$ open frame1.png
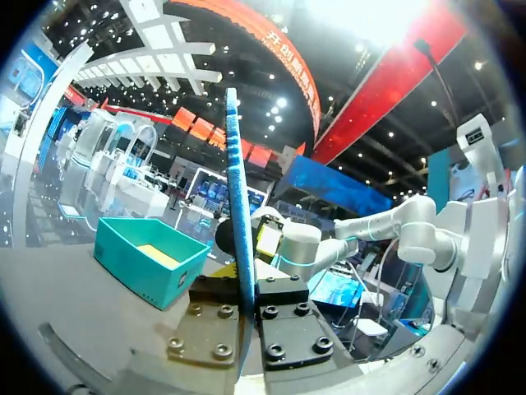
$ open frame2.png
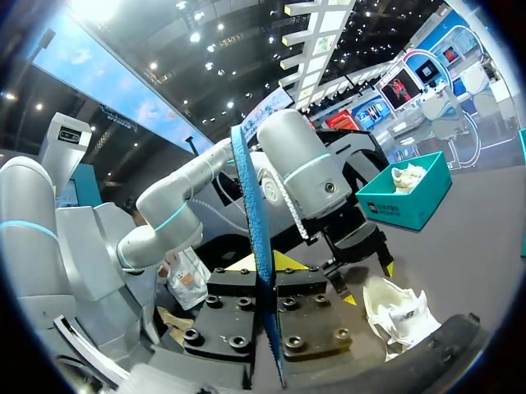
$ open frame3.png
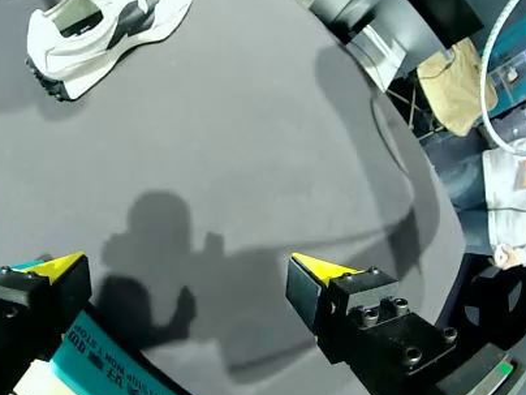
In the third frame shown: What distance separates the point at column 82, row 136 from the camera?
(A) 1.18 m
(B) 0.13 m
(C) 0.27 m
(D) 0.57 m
(C)
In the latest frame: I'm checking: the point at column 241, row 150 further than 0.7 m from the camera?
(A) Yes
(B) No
(B)
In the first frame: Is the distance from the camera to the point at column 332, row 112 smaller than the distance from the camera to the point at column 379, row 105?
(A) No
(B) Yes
(A)
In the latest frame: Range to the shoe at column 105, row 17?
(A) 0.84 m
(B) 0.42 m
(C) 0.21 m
(C)
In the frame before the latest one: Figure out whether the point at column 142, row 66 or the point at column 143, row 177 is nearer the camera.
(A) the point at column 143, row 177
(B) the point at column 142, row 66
(B)
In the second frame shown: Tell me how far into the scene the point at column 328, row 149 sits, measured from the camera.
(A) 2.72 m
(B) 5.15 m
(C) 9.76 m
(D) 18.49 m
(A)
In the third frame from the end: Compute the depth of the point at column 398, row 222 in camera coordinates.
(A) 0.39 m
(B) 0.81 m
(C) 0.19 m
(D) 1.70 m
(A)
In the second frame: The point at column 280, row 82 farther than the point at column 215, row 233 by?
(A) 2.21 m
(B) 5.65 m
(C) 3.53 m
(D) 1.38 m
(C)
